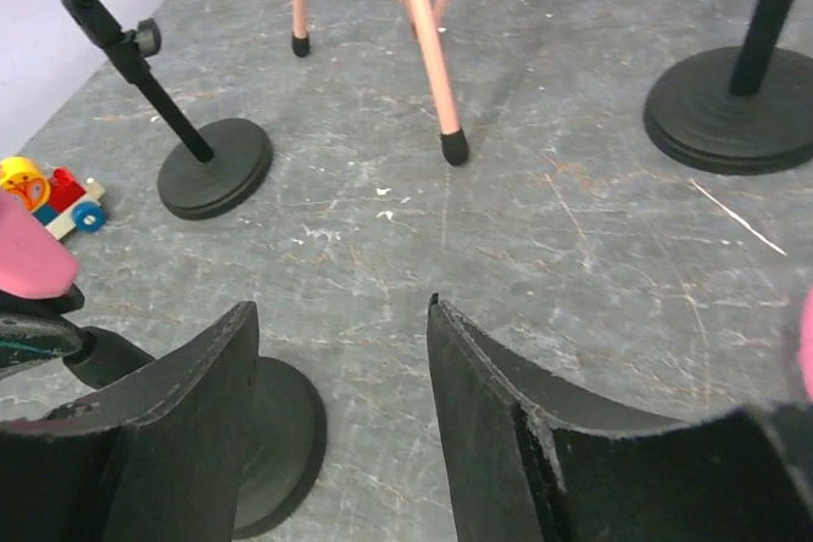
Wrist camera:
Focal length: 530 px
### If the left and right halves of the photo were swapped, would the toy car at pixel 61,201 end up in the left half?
no

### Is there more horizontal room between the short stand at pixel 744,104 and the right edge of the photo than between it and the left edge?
no

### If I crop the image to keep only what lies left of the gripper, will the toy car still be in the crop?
yes

